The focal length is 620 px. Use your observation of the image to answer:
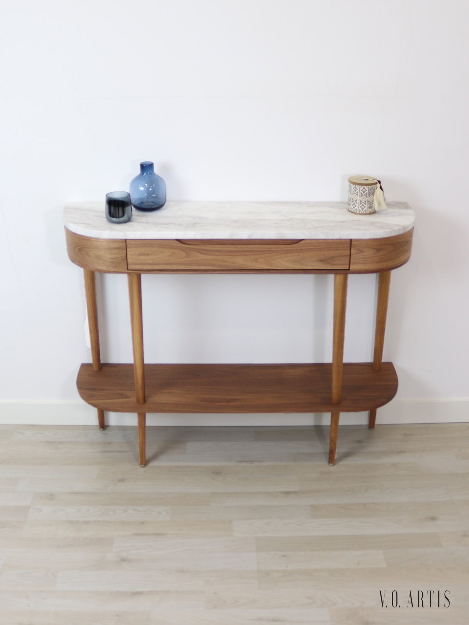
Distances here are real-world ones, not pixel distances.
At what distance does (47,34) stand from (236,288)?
3.69ft

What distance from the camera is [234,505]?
2279mm

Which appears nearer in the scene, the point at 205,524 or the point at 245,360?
the point at 205,524

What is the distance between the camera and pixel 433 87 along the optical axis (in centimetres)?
221

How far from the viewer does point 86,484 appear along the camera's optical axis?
2.38 meters

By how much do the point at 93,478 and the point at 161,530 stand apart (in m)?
0.39

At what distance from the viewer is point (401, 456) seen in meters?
2.53

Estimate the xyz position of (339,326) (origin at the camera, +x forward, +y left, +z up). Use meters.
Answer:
(2.20, -0.37, -0.05)

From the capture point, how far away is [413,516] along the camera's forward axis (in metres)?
2.23

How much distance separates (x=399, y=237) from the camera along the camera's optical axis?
207 centimetres

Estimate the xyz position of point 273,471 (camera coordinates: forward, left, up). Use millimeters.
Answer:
(2445, -153, -626)

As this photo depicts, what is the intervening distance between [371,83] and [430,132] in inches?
11.2

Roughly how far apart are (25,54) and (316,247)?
1209 mm

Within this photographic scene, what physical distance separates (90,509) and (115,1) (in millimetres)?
1778

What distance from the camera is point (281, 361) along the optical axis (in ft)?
8.52

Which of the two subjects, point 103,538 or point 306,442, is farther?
point 306,442

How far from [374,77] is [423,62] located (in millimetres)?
175

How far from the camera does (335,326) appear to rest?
87.0 inches

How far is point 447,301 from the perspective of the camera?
2523mm

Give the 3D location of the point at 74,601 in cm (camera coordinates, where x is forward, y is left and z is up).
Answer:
(193, 50, -90)
